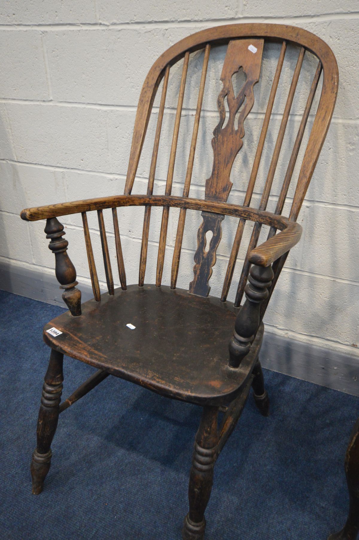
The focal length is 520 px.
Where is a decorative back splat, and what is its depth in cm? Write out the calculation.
Pixel: (226, 149)
Endpoints: (198, 294), (248, 39)
Span in the image = √((248 - 198)² + (294 - 39)²) = 260 px
Actual span ≈ 64.2 cm
Depth = focal length × actual span / span in the image = 520 × 64.2 / 260 = 128.4 cm
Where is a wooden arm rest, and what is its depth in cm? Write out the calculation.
Pixel: (154, 201)
Endpoints: (22, 210), (287, 221)
Span in the image = √((287 - 22)² + (221 - 210)²) = 265 px
Actual span ≈ 63.7 cm
Depth = focal length × actual span / span in the image = 520 × 63.7 / 265 = 125.0 cm
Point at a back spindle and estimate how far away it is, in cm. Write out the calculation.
Pixel: (271, 176)
Endpoints: (236, 304), (303, 47)
Span in the image = √((303 - 236)² + (304 - 47)²) = 266 px
Actual span ≈ 63.0 cm
Depth = focal length × actual span / span in the image = 520 × 63.0 / 266 = 123.2 cm
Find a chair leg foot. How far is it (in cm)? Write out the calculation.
Pixel: (47, 421)
Endpoints: (36, 494), (57, 352)
Span in the image = √((57 - 36)² + (494 - 352)²) = 144 px
Actual span ≈ 32.9 cm
Depth = focal length × actual span / span in the image = 520 × 32.9 / 144 = 118.8 cm
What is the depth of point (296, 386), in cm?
157.1
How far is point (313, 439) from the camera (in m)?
1.39
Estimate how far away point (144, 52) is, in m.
1.42
